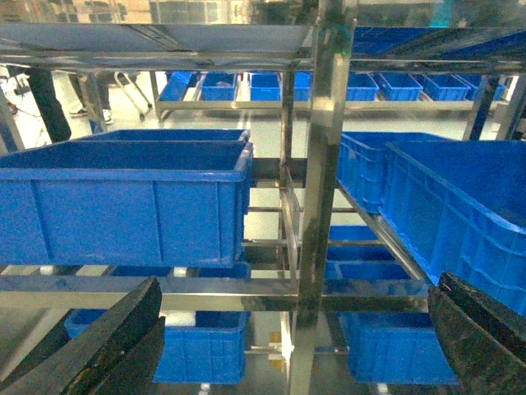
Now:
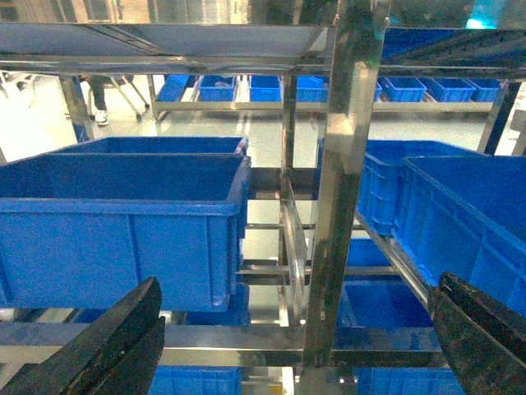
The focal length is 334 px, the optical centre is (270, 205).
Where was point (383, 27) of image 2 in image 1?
[352, 26]
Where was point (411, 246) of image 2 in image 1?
[393, 218]
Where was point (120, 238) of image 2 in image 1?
[145, 202]
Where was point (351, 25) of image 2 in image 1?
[329, 25]
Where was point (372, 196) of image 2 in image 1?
[362, 178]
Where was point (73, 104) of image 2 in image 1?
[88, 100]
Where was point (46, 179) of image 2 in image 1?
[70, 163]
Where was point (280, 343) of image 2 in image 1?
[278, 290]
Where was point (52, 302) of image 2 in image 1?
[88, 259]
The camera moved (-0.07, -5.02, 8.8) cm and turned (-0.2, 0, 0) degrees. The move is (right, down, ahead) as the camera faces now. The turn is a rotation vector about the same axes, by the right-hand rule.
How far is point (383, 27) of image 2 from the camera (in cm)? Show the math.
Same point in image 1: (352, 26)
Lens distortion: small
With the camera's turn undone = (352, 26) rotated by (0.2, 0, 0) degrees = (352, 24)
Parallax in x = 352 - 383 = -31 px
Pixels from centre = 352 - 270 = 82 px
Depth = (focal length * move right - pixels from centre * move ahead) / parallax = (334 * (-0.07) - 82 * 8.8) / (-31) = (-23.38 - 721.6) / (-31) = -744.98 / (-31) = 24.0 cm
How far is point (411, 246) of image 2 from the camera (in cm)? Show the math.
Same point in image 1: (393, 218)
Lens distortion: small
With the camera's turn undone = (393, 218) rotated by (0.2, 0, 0) degrees = (393, 217)
Parallax in y = 217 - 246 = -29 px
Pixels from centre = 217 - 205 = 12 px
Depth = (focal length * move down - pixels from centre * move ahead) / parallax = (334 * (-5.02) - 12 * 8.8) / (-29) = (-1676.68 - 105.6) / (-29) = -1782.28 / (-29) = 61.5 cm
